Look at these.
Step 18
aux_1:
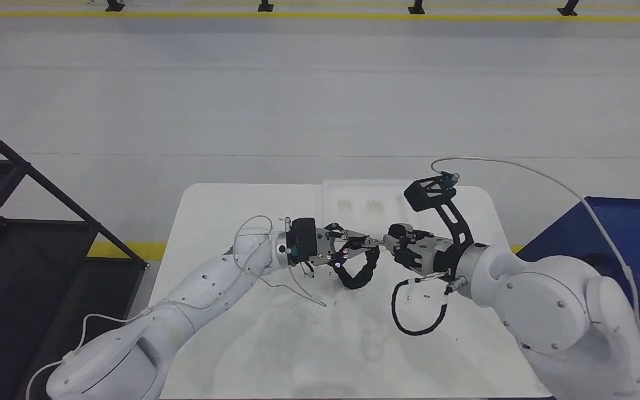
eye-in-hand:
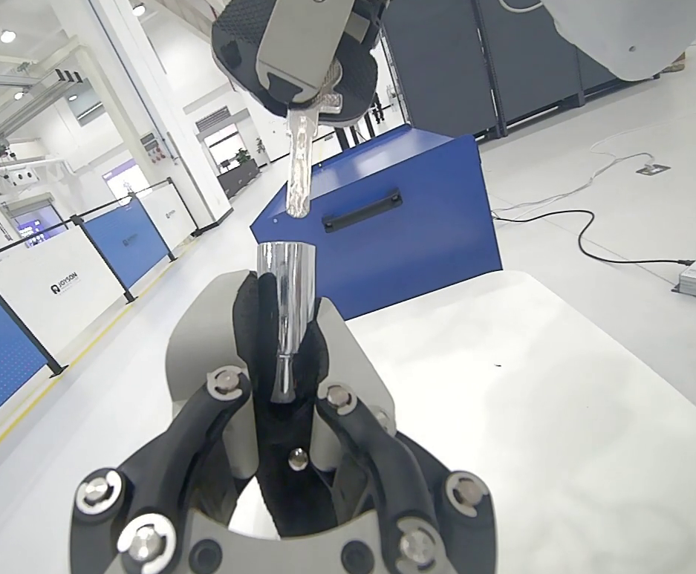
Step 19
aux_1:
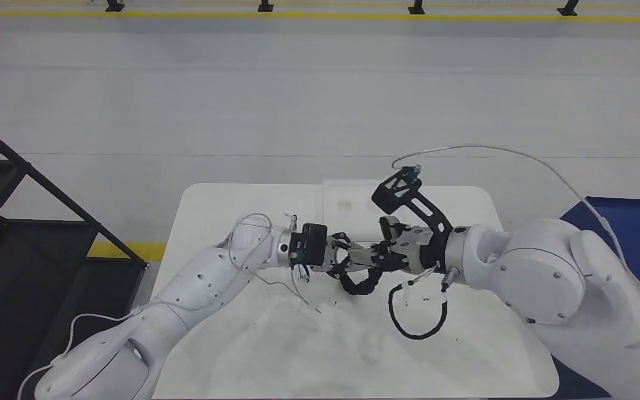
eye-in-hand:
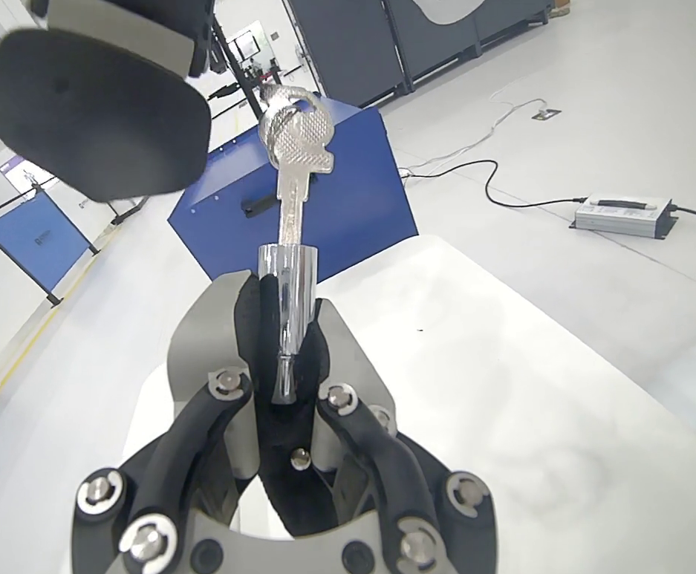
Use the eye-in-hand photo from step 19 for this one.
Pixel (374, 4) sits 3.40 m from the camera.
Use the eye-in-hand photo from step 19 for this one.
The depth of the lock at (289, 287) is 0.11 m.
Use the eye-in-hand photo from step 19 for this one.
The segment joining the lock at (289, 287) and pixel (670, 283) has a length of 1.38 m.
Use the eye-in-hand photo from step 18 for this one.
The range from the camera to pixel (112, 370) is 2.38 m.
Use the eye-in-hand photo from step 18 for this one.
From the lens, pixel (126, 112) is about 4.65 m away.
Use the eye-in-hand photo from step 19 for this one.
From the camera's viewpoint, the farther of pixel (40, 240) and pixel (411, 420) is pixel (40, 240).
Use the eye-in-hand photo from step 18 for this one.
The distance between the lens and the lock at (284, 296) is 0.10 m.
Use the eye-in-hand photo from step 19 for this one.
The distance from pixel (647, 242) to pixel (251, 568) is 1.57 m.
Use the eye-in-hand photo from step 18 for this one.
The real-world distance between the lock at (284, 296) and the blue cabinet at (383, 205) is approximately 0.54 m.
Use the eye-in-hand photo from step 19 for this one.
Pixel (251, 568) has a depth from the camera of 0.05 m.
